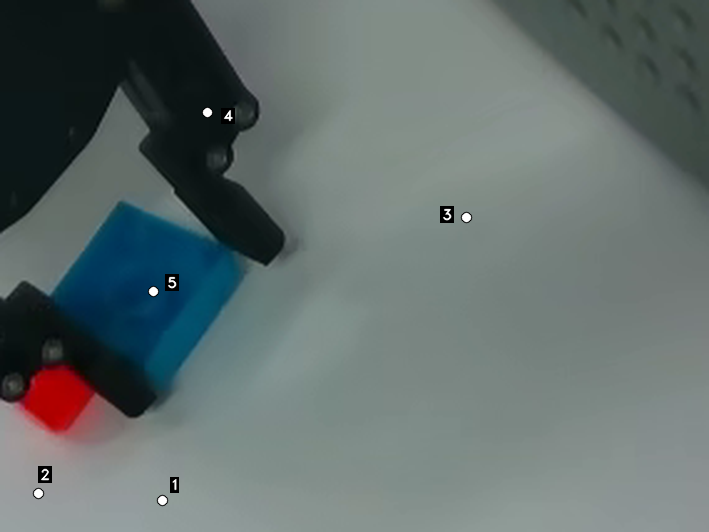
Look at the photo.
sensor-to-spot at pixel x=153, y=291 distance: 32 cm
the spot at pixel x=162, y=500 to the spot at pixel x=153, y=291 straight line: 5 cm
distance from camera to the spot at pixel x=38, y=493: 31 cm
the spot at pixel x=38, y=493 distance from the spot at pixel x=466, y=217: 11 cm
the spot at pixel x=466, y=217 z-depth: 32 cm
